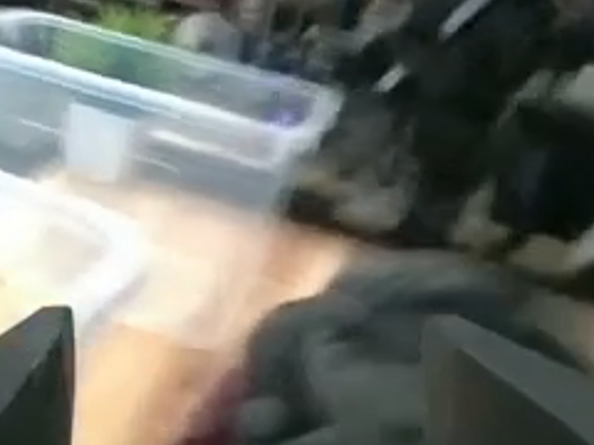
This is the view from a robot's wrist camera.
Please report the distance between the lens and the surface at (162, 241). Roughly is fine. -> Around 18 in
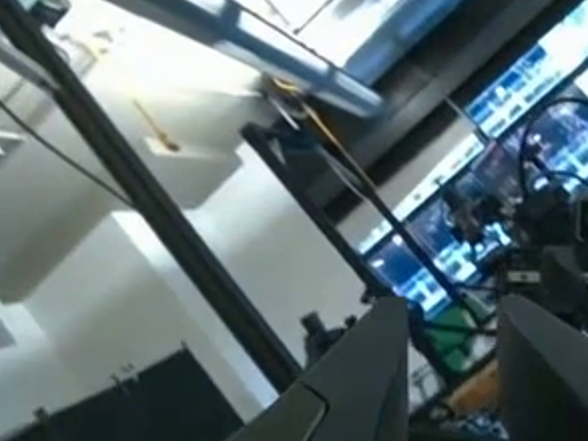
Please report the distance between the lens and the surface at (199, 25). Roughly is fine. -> Around 95 in
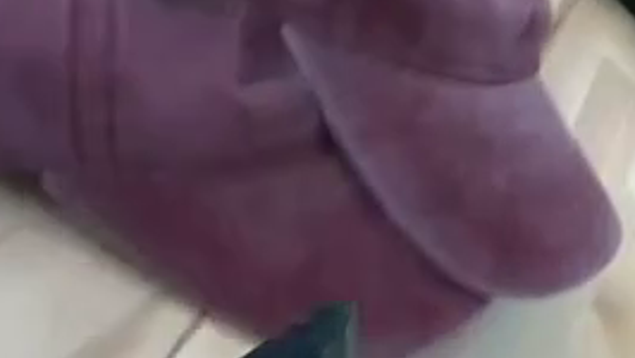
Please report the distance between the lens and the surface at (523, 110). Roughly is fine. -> Around 10 in
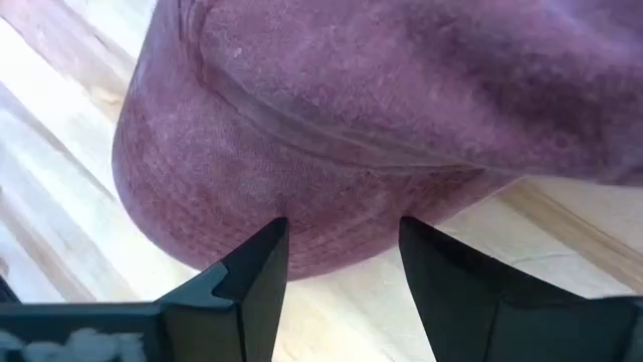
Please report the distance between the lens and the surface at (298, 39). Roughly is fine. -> Around 5 in
